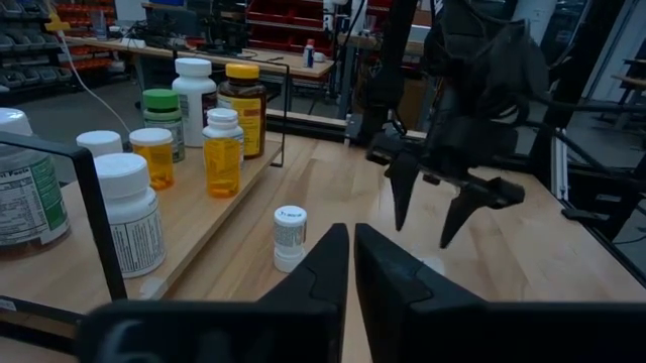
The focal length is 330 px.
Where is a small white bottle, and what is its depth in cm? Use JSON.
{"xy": [122, 167], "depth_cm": 24.3}
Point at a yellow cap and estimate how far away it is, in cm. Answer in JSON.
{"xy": [238, 71], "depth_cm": 45.7}
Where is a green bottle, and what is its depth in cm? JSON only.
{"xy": [163, 114], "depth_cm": 43.3}
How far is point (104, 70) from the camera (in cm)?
368.3
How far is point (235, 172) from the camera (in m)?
0.402
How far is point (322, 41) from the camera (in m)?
3.153
